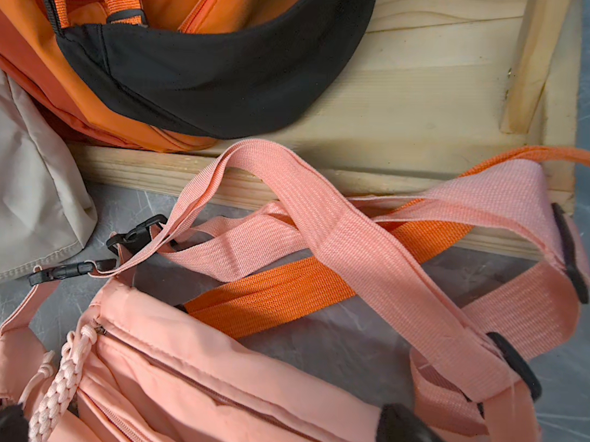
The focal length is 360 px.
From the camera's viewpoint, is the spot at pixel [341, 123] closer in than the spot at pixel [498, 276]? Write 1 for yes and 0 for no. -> 0
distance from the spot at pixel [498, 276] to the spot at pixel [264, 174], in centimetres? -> about 17.0 cm
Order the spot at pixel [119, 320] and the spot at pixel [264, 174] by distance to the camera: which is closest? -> the spot at pixel [119, 320]
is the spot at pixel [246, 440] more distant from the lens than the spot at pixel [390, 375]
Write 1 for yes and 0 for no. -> 0
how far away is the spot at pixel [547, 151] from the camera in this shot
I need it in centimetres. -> about 23.4 cm
